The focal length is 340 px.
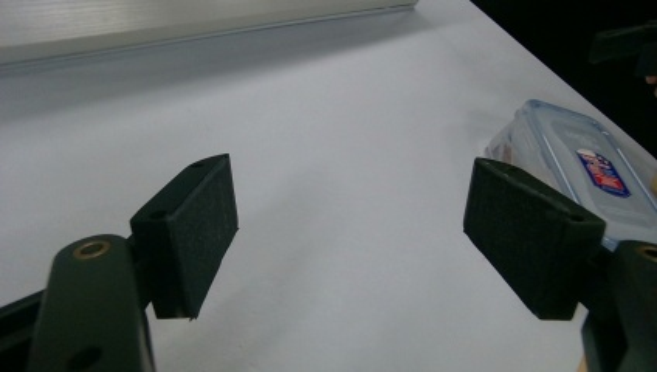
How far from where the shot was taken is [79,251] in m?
0.07

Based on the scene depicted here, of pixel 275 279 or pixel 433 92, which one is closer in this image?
pixel 275 279

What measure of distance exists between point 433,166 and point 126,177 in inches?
7.89

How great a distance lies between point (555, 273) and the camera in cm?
7.6

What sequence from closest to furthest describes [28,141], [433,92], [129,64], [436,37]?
[28,141], [129,64], [433,92], [436,37]

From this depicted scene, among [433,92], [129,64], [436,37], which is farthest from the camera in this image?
[436,37]

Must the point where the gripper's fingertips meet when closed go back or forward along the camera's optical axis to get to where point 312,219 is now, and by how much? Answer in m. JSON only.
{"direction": "forward", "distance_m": 0.085}

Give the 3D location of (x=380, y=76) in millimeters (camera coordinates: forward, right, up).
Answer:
(296, 46, 97)

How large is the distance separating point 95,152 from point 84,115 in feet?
0.08

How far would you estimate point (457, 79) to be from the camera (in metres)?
0.34

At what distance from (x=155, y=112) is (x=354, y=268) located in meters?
0.14

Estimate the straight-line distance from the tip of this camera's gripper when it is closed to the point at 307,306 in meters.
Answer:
0.09

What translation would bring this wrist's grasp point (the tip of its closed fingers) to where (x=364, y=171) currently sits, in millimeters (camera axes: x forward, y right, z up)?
(119, 20, 5)

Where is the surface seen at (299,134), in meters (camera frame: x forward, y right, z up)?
(0.225, -0.019, 0.035)

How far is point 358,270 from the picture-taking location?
0.18 m

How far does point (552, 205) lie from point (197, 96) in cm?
20.0

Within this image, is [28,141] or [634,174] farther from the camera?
[634,174]

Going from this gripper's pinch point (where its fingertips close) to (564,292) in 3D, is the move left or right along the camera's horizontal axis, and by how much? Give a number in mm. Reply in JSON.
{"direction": "right", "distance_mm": 50}

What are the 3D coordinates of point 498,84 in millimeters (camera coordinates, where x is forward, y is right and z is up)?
(368, 187, 112)

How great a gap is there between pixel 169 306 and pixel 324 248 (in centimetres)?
11.4

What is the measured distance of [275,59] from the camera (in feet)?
0.85

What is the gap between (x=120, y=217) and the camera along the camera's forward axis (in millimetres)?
155

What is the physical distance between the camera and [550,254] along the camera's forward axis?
0.07 metres

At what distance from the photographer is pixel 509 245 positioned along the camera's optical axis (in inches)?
3.49

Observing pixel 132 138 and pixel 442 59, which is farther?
pixel 442 59

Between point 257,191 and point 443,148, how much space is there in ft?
0.52

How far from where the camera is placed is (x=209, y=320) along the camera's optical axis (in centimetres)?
14.5
